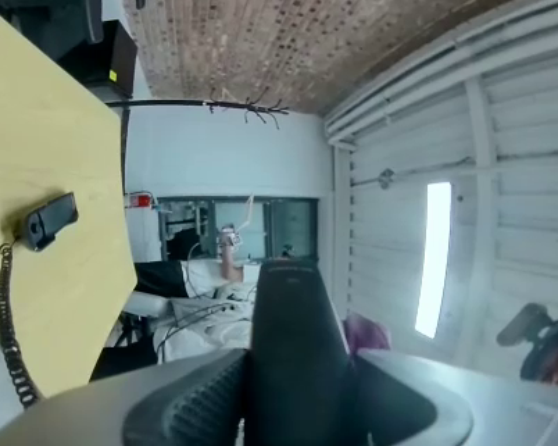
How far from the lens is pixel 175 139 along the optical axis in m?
2.337

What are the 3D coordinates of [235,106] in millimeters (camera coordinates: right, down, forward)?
(-397, -1041, 1772)

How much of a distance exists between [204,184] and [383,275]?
2394 millimetres

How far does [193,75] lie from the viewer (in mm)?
1855

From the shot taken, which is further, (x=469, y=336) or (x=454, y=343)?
(x=454, y=343)

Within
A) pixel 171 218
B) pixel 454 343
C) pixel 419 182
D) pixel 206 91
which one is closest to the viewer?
pixel 454 343

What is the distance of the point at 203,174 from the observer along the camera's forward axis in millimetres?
2464

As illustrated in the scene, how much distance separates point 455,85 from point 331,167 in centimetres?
183.6

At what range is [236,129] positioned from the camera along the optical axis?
2.528 meters

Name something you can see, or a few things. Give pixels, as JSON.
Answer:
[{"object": "handset", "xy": [301, 431]}]

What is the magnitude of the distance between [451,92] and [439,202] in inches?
43.51

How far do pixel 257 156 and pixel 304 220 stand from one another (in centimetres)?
115.5

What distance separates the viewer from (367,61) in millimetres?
1609

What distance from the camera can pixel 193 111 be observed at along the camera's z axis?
7.750 ft

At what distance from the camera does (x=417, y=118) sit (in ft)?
5.805

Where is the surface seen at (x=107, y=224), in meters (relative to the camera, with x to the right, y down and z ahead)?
(-0.529, -0.009, 0.560)

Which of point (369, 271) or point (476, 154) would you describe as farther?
point (369, 271)

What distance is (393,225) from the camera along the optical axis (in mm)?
2116
